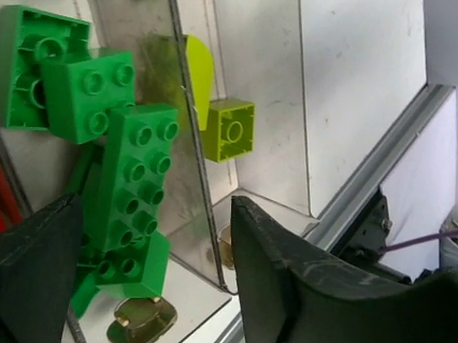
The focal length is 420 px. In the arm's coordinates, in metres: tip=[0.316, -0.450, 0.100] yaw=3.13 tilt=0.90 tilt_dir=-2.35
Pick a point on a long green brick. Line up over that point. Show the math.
Long green brick: pixel (136, 196)
Where the gripper would land: (107, 181)
Error right in the picture ≈ 0.011 m
Error up in the picture ≈ -0.008 m
Picture right, in the arm's axes = (cos(yaw), sin(yaw)) = (cos(3.13), sin(3.13)) = (-1.000, 0.012)
Picture up, in the arm's axes = (-sin(yaw), cos(yaw)) = (-0.012, -1.000)
Move = error right × picture right + error up × picture up = 0.011 × (-1.000, 0.012) + (-0.008) × (-0.012, -1.000) = (-0.011, 0.008) m
New position = tip + move = (0.316, -0.450) + (-0.011, 0.008) = (0.305, -0.442) m
Distance to move = √((-0.011)² + 0.008²) = 0.014 m
Already lined up (within 0.02 m)? 0.014 < 0.02, so yes
